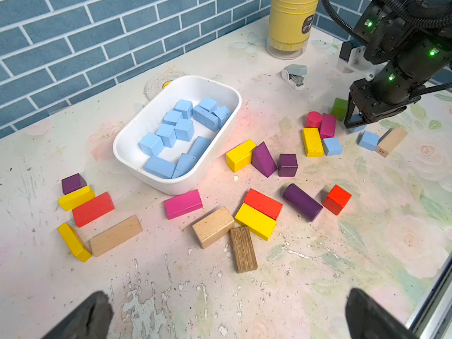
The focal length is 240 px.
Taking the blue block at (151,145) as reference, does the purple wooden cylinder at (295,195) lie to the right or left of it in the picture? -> right
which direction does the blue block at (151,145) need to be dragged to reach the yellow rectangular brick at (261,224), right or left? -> right
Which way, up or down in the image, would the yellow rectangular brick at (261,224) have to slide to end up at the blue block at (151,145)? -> up
